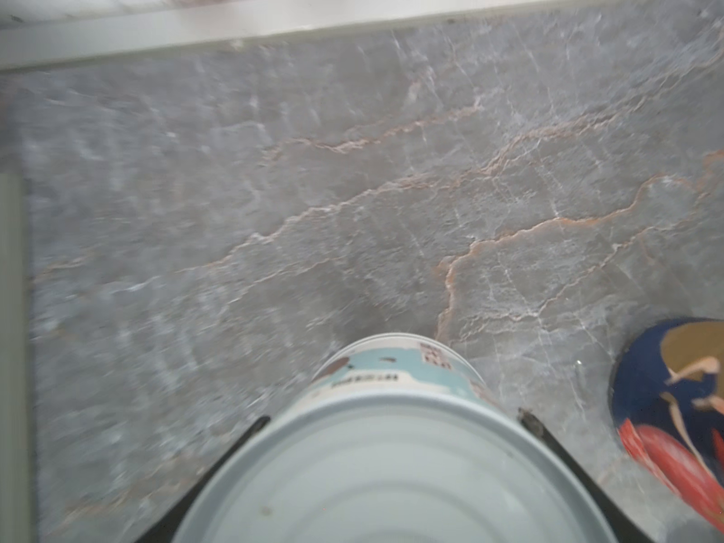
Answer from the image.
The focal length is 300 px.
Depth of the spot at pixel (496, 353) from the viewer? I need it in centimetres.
I'd estimate 14.2 centimetres.
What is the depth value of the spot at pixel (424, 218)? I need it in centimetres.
Close to 14.6 centimetres.
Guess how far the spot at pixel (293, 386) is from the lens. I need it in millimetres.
Roughly 152 millimetres from the viewpoint.
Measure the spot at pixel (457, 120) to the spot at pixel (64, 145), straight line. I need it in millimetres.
194 millimetres or so.
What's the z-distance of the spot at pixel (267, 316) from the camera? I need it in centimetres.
Depth: 15.4 centimetres.
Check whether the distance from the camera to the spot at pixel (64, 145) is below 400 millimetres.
Yes
